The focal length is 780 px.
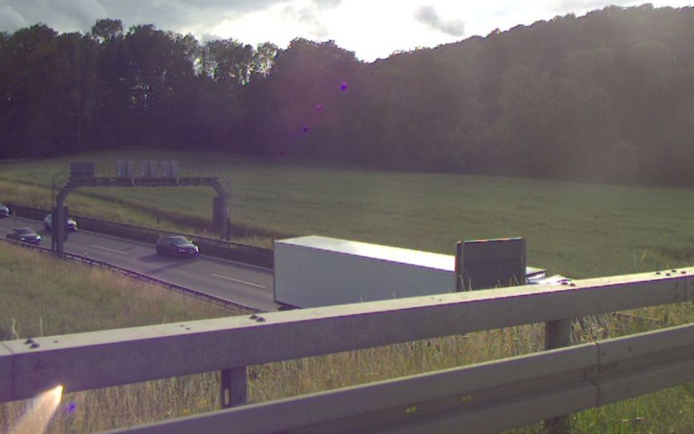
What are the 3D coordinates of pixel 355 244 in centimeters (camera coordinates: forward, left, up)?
(3401, -28, -114)

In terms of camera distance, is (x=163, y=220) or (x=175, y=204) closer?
(x=163, y=220)

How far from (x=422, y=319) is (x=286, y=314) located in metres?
5.70

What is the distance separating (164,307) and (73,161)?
25407mm

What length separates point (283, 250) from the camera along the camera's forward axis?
3769 cm

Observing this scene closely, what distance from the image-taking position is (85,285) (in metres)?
36.2

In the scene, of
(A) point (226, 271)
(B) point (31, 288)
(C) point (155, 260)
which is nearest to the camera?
(B) point (31, 288)

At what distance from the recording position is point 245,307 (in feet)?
104

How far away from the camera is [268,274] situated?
38882mm

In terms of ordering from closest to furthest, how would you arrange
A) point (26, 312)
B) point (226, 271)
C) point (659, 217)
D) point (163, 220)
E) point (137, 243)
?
point (26, 312)
point (226, 271)
point (137, 243)
point (163, 220)
point (659, 217)

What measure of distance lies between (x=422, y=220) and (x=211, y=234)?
18.3 meters

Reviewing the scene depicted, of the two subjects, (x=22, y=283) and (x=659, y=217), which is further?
(x=659, y=217)

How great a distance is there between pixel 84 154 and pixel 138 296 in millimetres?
22542

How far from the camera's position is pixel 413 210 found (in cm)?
7435

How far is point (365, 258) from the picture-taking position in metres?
33.6

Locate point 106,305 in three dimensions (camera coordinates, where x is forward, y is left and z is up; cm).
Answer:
(3005, 952, -335)

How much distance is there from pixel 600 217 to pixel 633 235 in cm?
750

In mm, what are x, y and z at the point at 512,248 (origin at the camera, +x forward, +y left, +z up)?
(23621, -4767, -867)

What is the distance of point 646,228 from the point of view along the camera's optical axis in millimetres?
65833

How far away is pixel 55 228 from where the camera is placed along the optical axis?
50780mm

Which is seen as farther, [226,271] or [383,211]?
[383,211]

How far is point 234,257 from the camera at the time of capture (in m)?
53.5

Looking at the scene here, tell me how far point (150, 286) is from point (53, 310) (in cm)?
815
